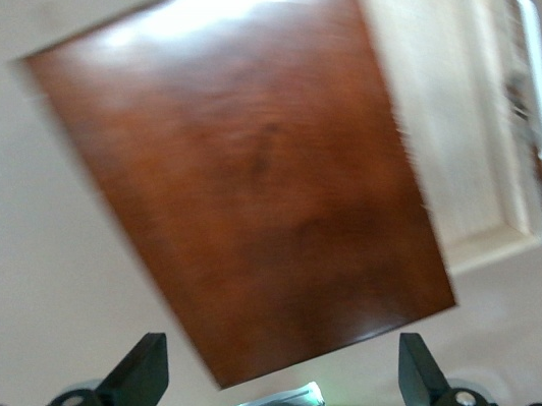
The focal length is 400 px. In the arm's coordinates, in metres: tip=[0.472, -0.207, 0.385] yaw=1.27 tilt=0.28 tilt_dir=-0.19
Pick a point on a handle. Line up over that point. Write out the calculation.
Handle: pixel (534, 62)
Going straight down, the gripper lands at: (288, 196)
Offset right in the picture: about 0.211 m
Offset up in the picture: about 0.104 m
Picture right, in the arm's axes = (cos(yaw), sin(yaw)) = (cos(1.27), sin(1.27)) = (0.296, 0.955)
Picture up, in the arm's axes = (-sin(yaw), cos(yaw)) = (-0.955, 0.296)
Move = offset right * picture right + offset up * picture up = 0.211 * (0.296, 0.955) + 0.104 * (-0.955, 0.296) = (-0.037, 0.232) m
New position = tip + move = (0.472, -0.207) + (-0.037, 0.232) = (0.435, 0.025) m
Length of the move = sqrt((-0.037)^2 + 0.232^2) = 0.235 m
Already lined up (within 0.02 m)? 0.235 >= 0.02, so no
